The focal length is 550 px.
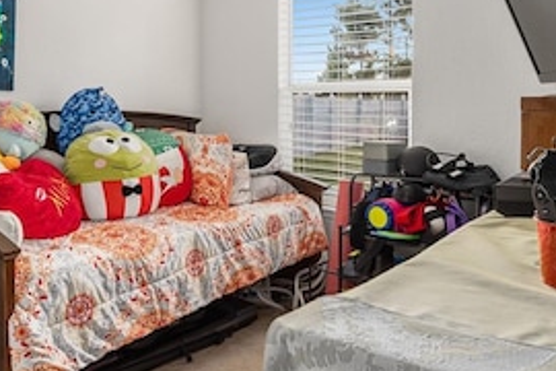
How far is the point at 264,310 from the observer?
137 inches

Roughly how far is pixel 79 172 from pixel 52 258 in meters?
0.74

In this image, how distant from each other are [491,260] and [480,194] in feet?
5.85

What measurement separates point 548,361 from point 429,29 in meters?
2.83

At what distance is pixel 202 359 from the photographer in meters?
2.82

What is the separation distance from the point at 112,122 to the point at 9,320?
1.45 metres

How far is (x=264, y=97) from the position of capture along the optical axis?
402 centimetres

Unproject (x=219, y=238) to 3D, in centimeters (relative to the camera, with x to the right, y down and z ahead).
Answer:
(-31, 25, 279)

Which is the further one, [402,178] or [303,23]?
[303,23]

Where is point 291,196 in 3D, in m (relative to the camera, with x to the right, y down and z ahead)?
(0.05, 0.05, 3.50)

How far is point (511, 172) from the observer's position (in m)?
3.29

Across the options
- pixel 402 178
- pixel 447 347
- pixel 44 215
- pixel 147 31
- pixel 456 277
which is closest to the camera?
pixel 447 347

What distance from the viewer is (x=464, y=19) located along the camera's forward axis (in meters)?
3.23

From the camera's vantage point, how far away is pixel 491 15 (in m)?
3.15

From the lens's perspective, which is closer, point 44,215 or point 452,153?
point 44,215

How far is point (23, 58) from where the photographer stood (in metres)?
2.94

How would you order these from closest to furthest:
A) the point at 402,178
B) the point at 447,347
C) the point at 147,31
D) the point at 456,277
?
the point at 447,347 → the point at 456,277 → the point at 402,178 → the point at 147,31

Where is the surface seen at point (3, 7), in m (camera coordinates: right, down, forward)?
(-1.54, -0.99, 2.77)

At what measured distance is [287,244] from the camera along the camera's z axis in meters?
3.21

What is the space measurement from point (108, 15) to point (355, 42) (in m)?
1.65

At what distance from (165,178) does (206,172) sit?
0.27 metres

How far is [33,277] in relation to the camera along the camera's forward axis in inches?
76.7
